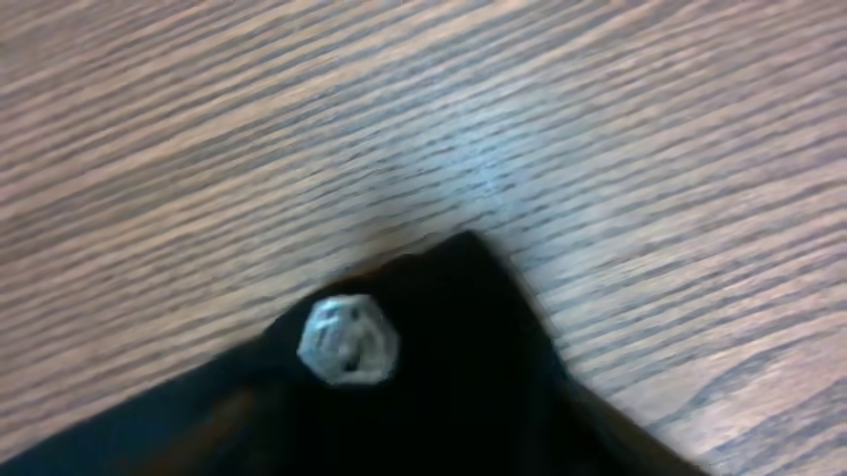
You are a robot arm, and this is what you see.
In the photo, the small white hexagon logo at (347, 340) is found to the left of the gripper.
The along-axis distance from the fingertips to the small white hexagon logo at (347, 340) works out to 7mm.
